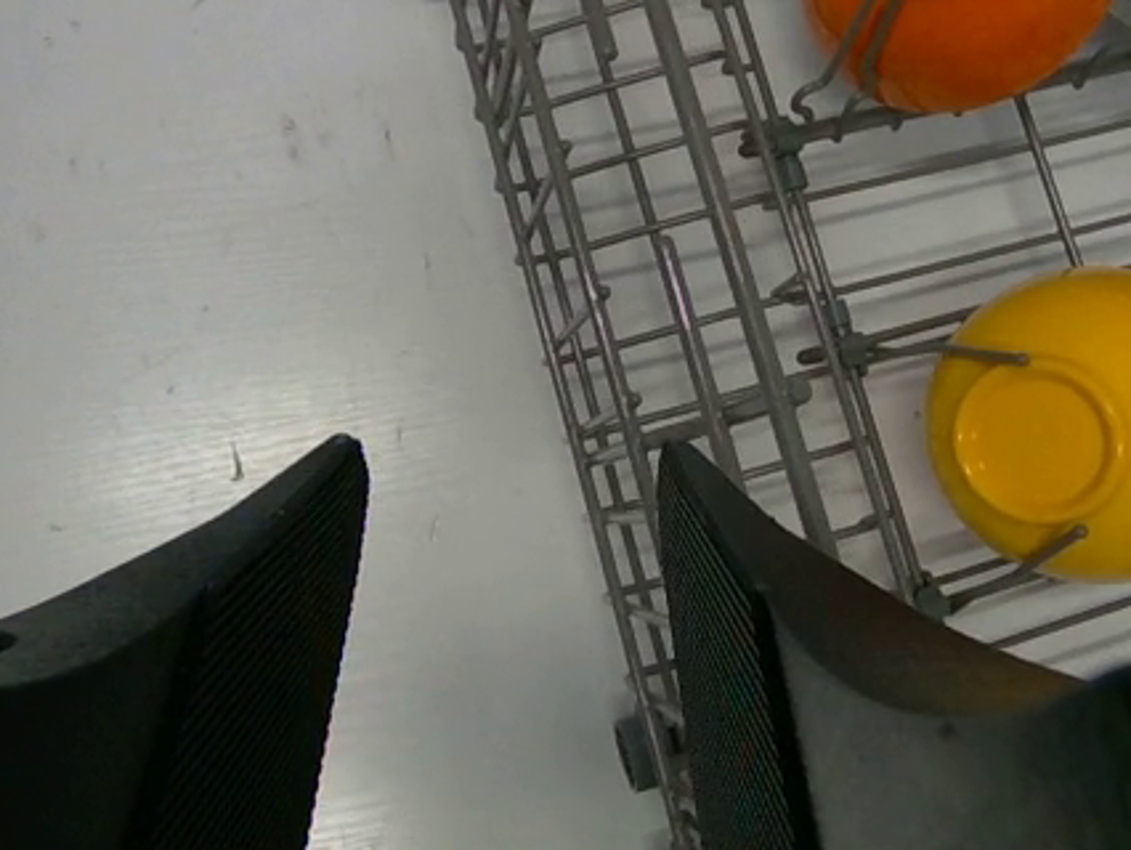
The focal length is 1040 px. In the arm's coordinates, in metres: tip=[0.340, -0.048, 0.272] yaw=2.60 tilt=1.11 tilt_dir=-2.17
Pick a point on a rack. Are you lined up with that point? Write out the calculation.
Rack: pixel (866, 235)
Going straight down, the gripper lands at: (450, 532)
Offset right in the image ≈ 0.172 m
Offset up in the image ≈ 0.128 m
Image right, in the arm's axes = (cos(yaw), sin(yaw)) = (cos(2.60), sin(2.60)) = (-0.857, 0.516)
Image up, in the arm's axes = (-sin(yaw), cos(yaw)) = (-0.516, -0.857)
Move = offset right × image right + offset up × image up = 0.172 × (-0.857, 0.516) + 0.128 × (-0.516, -0.857) = (-0.213, -0.021) m
Goal = tip + move = (0.340, -0.048) + (-0.213, -0.021) = (0.127, -0.069) m
Length of the move = √((-0.213)² + (-0.021)²) = 0.214 m
Lined up (within 0.02 m)? 0.214 ≥ 0.02, so no
